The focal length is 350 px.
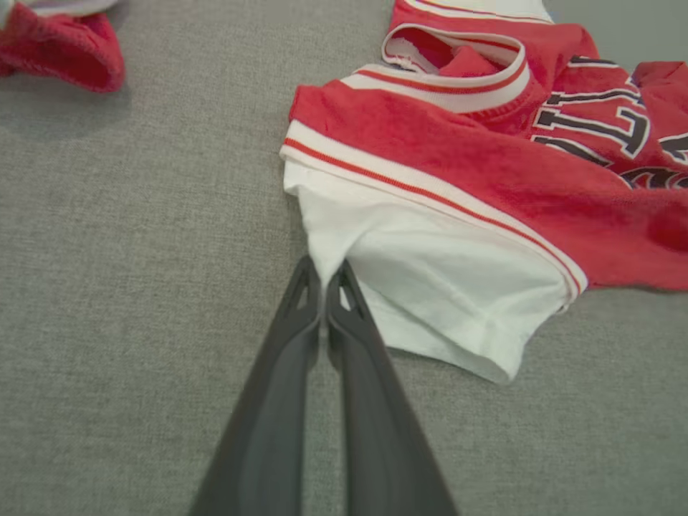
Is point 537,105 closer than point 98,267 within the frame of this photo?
No

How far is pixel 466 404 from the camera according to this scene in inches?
6.15

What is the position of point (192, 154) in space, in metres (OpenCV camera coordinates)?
(-0.072, -0.049, 0.159)

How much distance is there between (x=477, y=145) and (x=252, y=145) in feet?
0.378

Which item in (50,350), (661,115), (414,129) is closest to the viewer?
(50,350)

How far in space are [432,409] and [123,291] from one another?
0.439ft

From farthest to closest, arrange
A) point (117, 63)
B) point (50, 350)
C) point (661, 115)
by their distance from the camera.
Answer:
point (661, 115)
point (117, 63)
point (50, 350)

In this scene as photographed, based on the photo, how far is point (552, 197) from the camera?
19.4cm

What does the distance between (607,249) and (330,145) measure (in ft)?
0.542

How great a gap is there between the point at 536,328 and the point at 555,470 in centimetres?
6.2

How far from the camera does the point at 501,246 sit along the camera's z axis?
0.157 meters

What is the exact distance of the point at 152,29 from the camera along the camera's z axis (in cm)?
18.7

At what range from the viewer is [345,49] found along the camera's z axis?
0.229m

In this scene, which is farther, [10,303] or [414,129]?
[414,129]

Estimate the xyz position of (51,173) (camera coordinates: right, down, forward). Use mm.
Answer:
(-125, -36, 136)

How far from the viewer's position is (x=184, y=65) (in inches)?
7.13

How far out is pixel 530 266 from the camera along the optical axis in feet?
0.517

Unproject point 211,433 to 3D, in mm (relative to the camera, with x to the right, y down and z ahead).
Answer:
(-48, 64, 123)

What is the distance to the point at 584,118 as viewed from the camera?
214 mm

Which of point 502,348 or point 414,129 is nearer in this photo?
point 502,348

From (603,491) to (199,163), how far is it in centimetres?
23.8

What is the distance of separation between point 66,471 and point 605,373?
0.235 metres

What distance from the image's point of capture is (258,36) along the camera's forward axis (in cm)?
21.0
